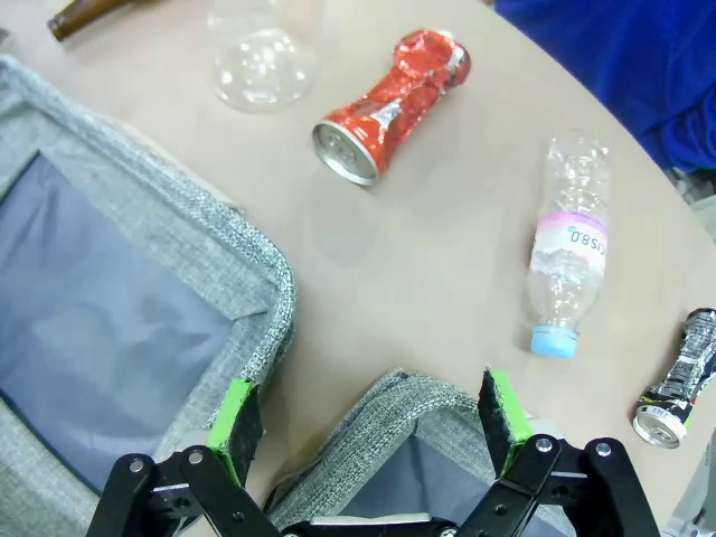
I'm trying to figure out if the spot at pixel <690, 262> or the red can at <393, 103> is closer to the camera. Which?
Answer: The red can at <393, 103>.
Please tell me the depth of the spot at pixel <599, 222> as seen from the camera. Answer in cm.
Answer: 24.6 centimeters.
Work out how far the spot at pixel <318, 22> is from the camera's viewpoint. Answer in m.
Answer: 0.292 meters.
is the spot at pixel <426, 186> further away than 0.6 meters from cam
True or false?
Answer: False.
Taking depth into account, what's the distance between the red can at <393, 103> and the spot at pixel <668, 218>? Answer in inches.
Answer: 12.2 inches.
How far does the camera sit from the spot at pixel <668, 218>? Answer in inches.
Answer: 12.8 inches.
